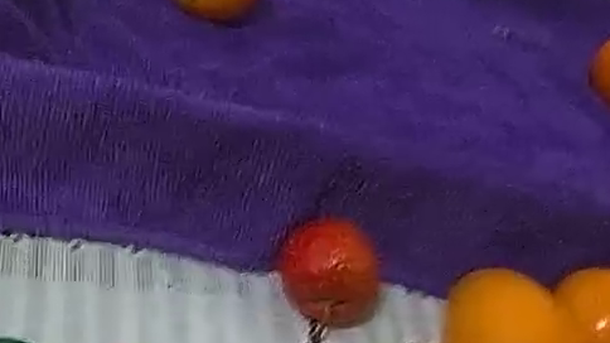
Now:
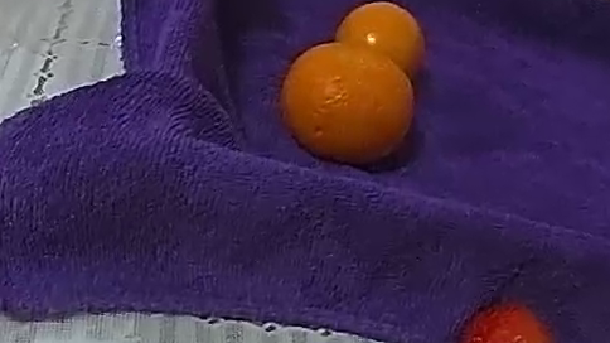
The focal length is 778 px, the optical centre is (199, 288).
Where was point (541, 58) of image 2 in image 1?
out of view
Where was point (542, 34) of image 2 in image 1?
out of view
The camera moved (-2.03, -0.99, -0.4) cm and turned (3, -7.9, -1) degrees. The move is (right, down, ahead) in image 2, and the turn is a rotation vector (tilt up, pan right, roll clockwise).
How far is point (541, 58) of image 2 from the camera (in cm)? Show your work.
Same point in image 1: out of view, so can't triangulate
Depth by eye: about 32.0 cm
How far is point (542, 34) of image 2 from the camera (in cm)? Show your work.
Same point in image 1: out of view, so can't triangulate
Depth by eye: about 32.1 cm
